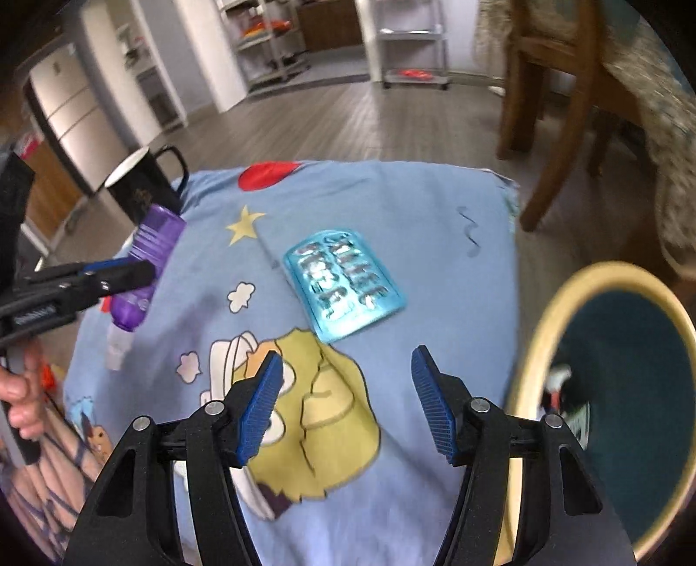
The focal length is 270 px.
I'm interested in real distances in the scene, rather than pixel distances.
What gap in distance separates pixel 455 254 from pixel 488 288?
0.124ft

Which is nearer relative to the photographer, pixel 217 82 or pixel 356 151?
pixel 356 151

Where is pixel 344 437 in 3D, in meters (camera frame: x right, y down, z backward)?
(-0.003, 0.093, -0.149)

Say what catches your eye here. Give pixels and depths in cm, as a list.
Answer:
- wooden chair (523, 102): 46.6 cm
- yellow-rimmed teal bin (543, 348): 12.2 cm
- teal blister pack (343, 283): 19.8 cm

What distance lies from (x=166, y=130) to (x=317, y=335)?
2975 mm

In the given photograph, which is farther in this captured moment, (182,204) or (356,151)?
(356,151)

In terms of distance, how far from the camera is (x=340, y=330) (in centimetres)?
17.8

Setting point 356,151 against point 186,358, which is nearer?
point 186,358

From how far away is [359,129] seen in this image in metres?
0.848

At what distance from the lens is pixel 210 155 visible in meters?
1.025

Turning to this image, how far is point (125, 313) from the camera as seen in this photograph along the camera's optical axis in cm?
13.4

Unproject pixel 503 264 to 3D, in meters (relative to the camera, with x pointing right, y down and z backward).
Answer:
(0.123, -0.018, -0.187)

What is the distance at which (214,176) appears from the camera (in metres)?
0.327

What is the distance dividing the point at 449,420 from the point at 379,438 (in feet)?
0.295

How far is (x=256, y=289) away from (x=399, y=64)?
1.533 metres

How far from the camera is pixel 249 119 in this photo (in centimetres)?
121.6

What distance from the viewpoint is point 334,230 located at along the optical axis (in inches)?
9.30

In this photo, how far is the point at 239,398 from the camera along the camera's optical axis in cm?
8.1
